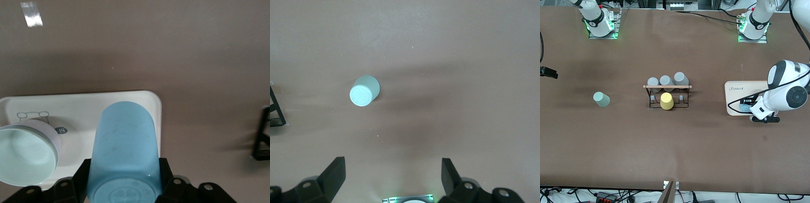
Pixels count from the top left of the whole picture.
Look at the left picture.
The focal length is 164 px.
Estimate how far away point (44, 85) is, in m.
0.295
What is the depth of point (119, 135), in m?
0.146
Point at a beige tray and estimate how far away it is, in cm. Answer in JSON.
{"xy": [106, 102], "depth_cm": 31.2}
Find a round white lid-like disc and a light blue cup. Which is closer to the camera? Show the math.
Round white lid-like disc: at (26, 156), depth ≈ 32.4 cm
Light blue cup: at (123, 148), depth ≈ 13.4 cm
Depths: 13.4 < 32.4
Closer to the camera: light blue cup
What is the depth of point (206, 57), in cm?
29.6
